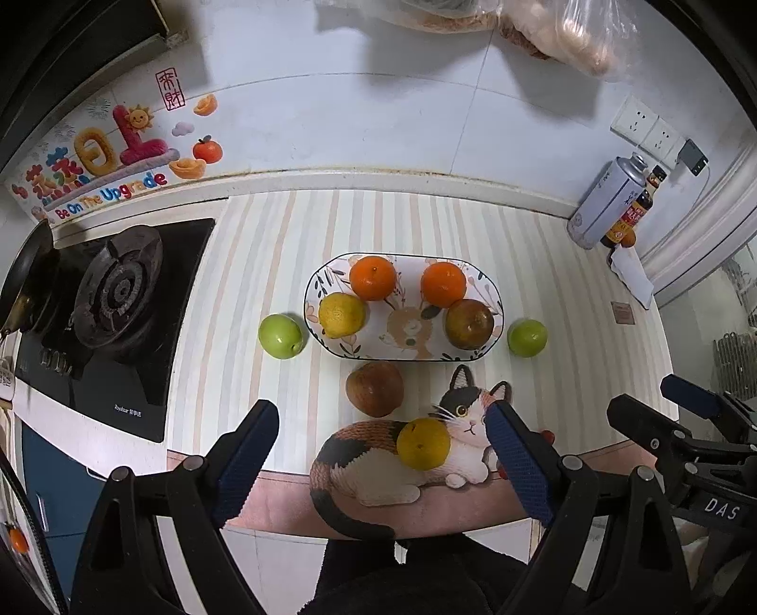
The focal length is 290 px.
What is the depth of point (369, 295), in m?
0.381
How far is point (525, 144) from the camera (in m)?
0.391
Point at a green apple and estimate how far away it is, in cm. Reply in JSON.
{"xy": [279, 336], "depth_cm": 33.9}
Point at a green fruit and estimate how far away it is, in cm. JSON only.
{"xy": [526, 336], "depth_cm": 36.5}
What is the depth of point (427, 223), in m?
0.486
